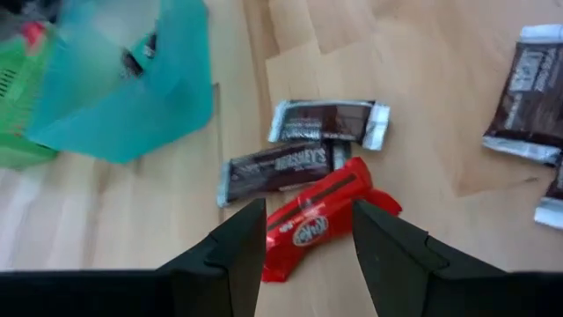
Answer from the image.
> How far left or right of the fingertips is the teal bin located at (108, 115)?
A: left 13 centimetres B: right 13 centimetres
A
> To reach the red candy located at (311, 220), how far do I go left or right, up or down, forward or back? Roughly is fine.
Right 0 centimetres / down 2 centimetres / forward 2 centimetres.
> How far does the hand need to go straight ahead to be even with the teal bin?
A: 20 centimetres B: 9 centimetres C: 13 centimetres D: 29 centimetres
B
